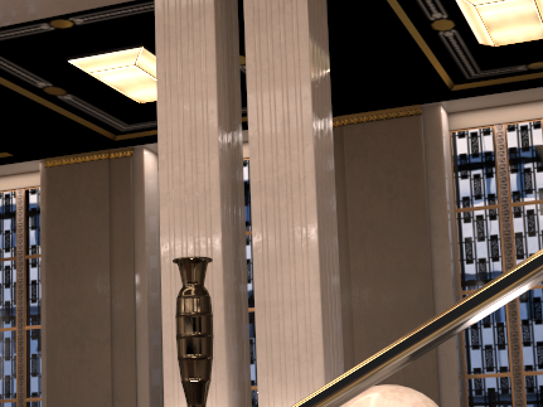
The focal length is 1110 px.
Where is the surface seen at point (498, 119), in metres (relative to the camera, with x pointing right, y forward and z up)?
(3.64, 18.12, 1.34)

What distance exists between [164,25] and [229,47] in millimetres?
746

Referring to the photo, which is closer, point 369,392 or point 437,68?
point 369,392

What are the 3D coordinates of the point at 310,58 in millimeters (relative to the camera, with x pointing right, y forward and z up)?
(393, 11423, 1466)

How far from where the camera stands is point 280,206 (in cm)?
1122

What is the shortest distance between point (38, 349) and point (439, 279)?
7.69 metres

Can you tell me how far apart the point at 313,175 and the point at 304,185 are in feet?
0.44

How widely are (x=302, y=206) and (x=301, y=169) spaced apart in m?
0.38

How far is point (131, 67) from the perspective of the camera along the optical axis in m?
15.5

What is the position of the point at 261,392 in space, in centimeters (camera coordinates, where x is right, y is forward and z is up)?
(-10, 1092, -188)

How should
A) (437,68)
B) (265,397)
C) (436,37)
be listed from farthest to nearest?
(437,68), (436,37), (265,397)

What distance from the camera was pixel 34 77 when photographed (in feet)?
53.4

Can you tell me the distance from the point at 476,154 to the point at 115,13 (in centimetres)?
689

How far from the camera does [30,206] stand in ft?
68.8

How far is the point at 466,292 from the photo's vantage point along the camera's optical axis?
17.8 m

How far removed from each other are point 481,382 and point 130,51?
7.50 metres

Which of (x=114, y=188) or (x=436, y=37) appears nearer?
(x=436, y=37)

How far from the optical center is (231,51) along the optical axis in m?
12.2

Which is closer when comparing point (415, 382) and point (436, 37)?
point (436, 37)

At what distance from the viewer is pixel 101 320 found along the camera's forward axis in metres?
19.2

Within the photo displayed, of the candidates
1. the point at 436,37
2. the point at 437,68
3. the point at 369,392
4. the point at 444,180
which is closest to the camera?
the point at 369,392

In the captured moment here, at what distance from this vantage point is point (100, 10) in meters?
13.5

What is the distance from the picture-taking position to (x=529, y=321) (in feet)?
57.0
